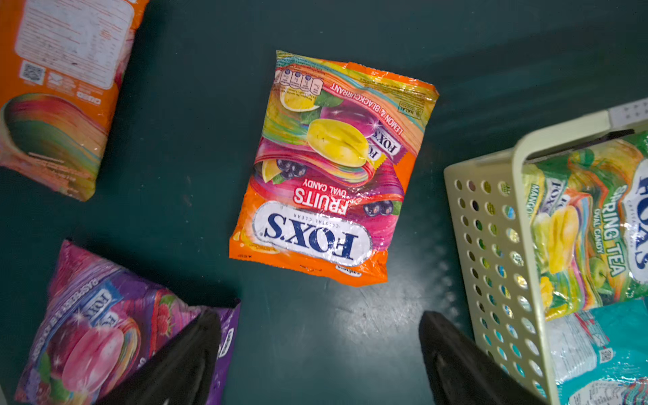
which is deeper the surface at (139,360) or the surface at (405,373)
surface at (405,373)
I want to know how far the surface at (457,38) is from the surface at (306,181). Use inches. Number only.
7.2
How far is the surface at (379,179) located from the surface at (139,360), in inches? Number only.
8.9
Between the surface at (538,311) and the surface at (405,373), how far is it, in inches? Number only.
5.5
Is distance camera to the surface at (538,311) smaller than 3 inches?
no
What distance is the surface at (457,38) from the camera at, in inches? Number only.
8.0
